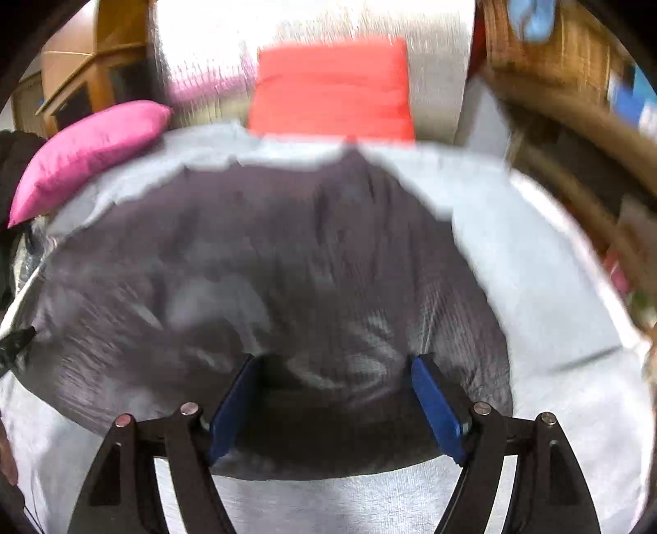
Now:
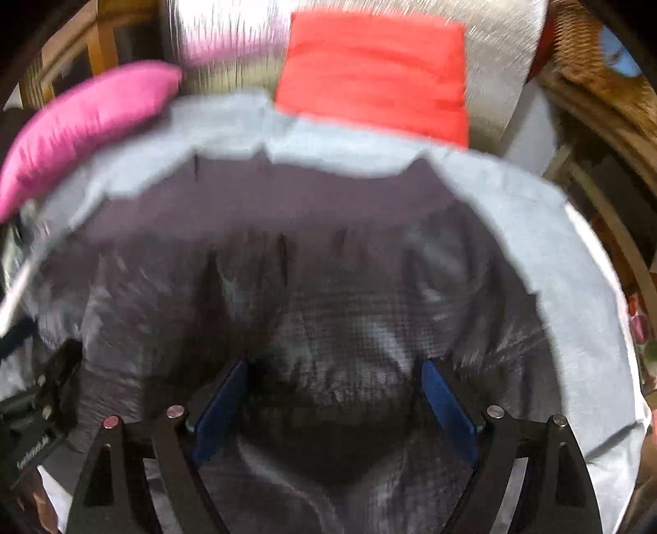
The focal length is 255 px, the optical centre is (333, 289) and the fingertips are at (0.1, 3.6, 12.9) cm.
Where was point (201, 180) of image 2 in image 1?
[191, 185]
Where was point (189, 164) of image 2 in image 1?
[181, 175]
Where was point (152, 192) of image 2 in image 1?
[152, 196]
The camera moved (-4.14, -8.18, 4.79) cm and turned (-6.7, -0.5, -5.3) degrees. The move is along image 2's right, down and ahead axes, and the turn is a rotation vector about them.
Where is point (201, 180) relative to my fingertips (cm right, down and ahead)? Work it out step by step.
In image 1: (191, 185)
Lens distortion: too large to triangulate
Depth by eye ≈ 22.0 cm
Right of the camera ≈ -13.7 cm
Down from the camera ≈ -11.2 cm
From the fingertips = (right, down, depth) - fingertips = (-13.7, -11.2, 22.0) - (0.1, 3.6, 12.9) = (-13.8, -14.8, 9.1) cm
Between the fingers? no
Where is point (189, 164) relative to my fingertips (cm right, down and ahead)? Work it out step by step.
In image 1: (181, 175)
Lens distortion: too large to triangulate
Depth by eye ≈ 23.2 cm
Right of the camera ≈ -16.6 cm
Down from the camera ≈ -14.3 cm
From the fingertips = (right, down, depth) - fingertips = (-16.6, -14.3, 23.2) - (0.1, 3.6, 12.9) = (-16.7, -17.9, 10.3) cm
Between the fingers? no
